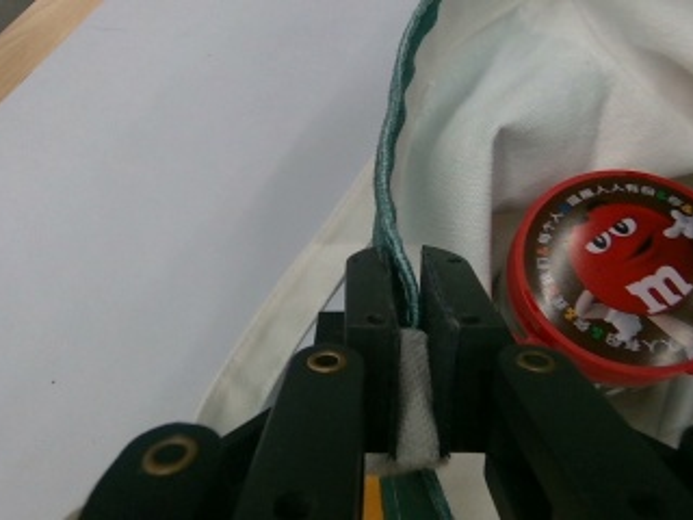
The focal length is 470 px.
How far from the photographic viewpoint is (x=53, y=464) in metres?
0.21

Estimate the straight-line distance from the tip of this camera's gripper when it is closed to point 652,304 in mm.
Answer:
73

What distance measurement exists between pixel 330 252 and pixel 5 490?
0.590ft

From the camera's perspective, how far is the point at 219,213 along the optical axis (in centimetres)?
25.0

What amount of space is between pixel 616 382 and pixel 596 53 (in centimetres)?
11.1

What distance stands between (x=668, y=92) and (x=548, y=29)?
0.157 ft

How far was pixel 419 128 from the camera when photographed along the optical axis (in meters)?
0.16

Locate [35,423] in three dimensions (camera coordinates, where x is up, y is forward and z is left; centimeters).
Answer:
(-7.6, 22.0, 14.5)

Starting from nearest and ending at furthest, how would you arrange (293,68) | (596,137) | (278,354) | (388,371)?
(388,371), (596,137), (278,354), (293,68)

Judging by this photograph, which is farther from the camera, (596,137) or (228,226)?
(228,226)

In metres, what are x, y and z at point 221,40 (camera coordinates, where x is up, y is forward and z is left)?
(0.143, 0.305, 0.081)

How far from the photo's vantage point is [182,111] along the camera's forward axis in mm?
285

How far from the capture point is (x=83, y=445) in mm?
212

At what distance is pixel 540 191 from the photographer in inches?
6.41

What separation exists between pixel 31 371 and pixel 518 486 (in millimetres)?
245

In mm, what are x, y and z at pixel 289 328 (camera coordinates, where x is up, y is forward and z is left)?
(-31, 216, 26)

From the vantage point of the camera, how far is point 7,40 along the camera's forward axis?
374 mm

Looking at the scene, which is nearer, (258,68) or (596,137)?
(596,137)

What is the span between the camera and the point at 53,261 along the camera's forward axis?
25.6 cm

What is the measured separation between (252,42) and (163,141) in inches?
3.43

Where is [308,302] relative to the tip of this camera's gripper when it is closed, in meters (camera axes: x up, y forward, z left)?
(-0.012, 0.106, 0.029)

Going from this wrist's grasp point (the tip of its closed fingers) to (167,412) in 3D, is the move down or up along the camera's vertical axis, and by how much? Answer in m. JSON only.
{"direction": "down", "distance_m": 0.061}

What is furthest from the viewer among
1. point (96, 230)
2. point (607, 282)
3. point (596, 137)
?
point (96, 230)

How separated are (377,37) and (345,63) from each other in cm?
2.7

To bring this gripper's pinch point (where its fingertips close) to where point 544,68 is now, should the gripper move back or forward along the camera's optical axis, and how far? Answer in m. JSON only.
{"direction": "forward", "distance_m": 0.043}

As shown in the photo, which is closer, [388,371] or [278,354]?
[388,371]

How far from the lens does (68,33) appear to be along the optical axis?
14.39 inches
